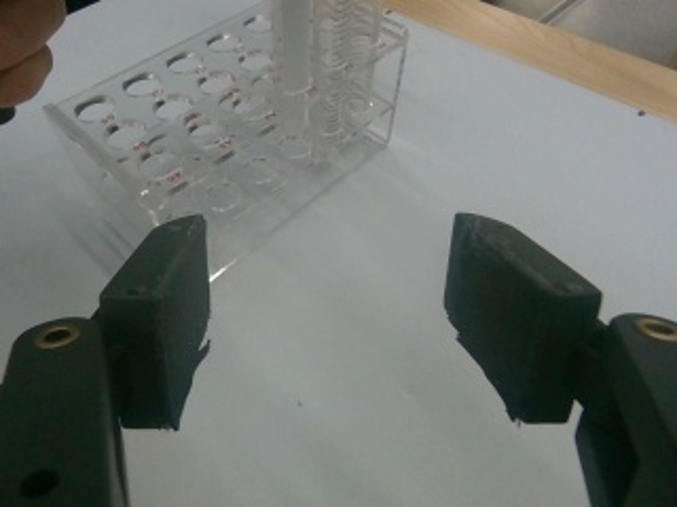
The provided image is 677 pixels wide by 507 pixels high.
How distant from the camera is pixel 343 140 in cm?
25.0

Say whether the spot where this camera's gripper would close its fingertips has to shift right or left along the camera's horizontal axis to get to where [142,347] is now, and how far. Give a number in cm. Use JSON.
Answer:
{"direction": "left", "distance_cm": 2.9}

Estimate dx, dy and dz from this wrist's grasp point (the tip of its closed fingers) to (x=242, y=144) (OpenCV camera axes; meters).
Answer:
(-0.037, -0.050, 0.068)

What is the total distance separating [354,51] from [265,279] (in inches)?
4.58

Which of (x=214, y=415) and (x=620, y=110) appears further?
(x=620, y=110)

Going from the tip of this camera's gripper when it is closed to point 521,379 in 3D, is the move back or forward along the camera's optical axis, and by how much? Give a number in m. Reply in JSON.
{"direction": "back", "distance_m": 0.030}

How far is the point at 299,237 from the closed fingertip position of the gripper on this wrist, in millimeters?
129

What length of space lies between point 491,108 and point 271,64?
0.163m

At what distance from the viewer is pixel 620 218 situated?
0.257 m

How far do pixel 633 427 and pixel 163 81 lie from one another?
0.208m

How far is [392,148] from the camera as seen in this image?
28.2cm

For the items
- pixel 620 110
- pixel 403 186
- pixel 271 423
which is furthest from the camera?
pixel 620 110

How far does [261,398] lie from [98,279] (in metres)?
0.104

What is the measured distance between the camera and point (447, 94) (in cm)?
31.7

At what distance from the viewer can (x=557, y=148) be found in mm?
288

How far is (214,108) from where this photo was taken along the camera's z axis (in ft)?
0.628

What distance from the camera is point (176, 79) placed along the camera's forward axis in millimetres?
202

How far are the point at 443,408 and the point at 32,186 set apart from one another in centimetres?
25.1

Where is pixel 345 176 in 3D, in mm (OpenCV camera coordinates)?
(4, -44, 267)

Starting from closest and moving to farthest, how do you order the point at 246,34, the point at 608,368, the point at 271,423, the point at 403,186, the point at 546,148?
the point at 608,368, the point at 271,423, the point at 246,34, the point at 403,186, the point at 546,148

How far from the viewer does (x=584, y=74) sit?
0.369 m

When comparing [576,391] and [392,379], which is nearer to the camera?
[576,391]

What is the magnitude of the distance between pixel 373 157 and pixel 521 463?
17.4 centimetres

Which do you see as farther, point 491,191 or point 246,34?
point 491,191

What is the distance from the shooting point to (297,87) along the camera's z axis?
20.2 centimetres

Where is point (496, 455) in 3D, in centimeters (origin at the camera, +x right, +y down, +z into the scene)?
(6.0, 7.8, 18.2)

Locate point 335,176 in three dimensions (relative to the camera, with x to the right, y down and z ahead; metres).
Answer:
(-0.002, -0.044, 0.264)
